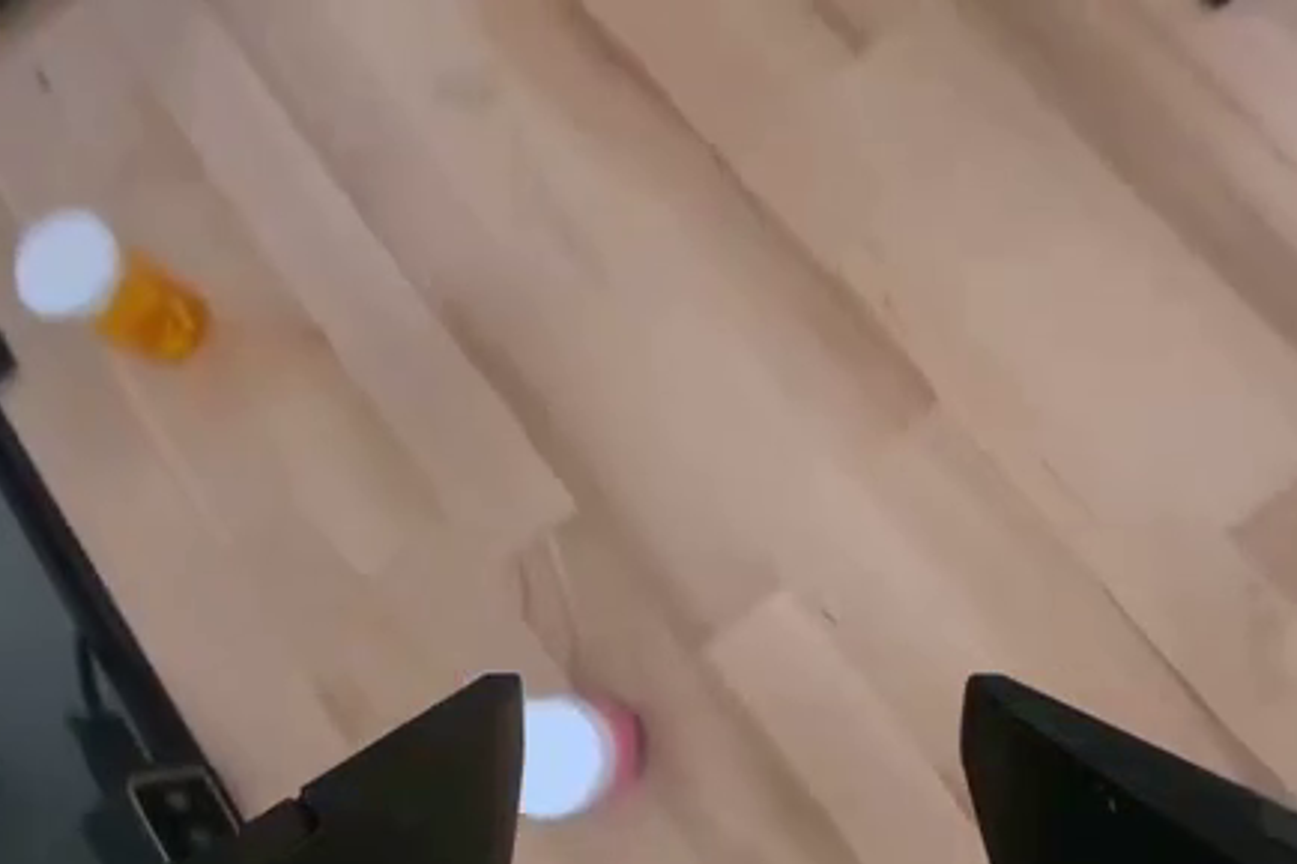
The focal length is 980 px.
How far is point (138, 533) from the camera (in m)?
0.442
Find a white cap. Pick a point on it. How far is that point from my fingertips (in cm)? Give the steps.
Where the fingertips would meet: at (757, 709), depth ≈ 10.9 cm
White cap: at (67, 267), depth ≈ 39.0 cm
Forward = object depth − fingertip depth = 39.0 − 10.9 = 28.1 cm
Right of the fingertips ≈ -25.1 cm
Down from the fingertips ≈ -13.0 cm
Straight-line distance = √(forward² + right² + down²) = √(28.1² + (-25.1)² + (-13.0)²) = 39.9 cm
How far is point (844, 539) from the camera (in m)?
0.382
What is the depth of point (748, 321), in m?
0.402
